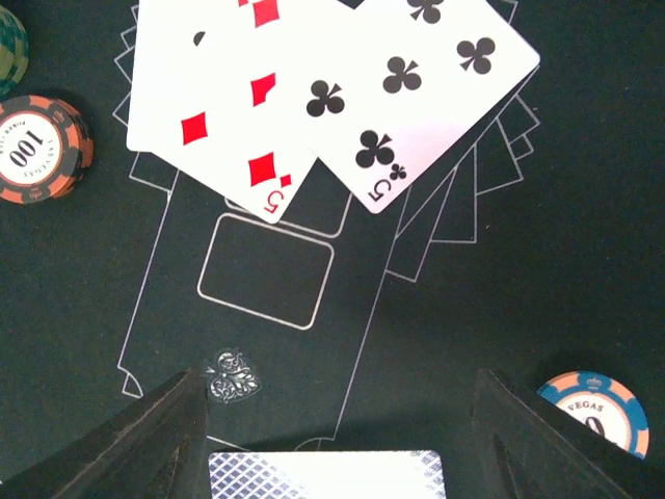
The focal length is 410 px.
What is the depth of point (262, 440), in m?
0.15
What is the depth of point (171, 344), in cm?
15.3
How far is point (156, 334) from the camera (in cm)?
15.4
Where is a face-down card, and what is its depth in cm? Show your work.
Position in the image: (325, 475)
Edges: (210, 474), (442, 474)
Span in the image = 442 - 210 = 232 px
Physical span ≈ 8.4 cm
Distance = focal length · physical span / span in the image = 410 · 8.4 / 232 = 14.8 cm
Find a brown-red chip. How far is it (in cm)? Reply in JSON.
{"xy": [36, 146], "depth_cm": 14.7}
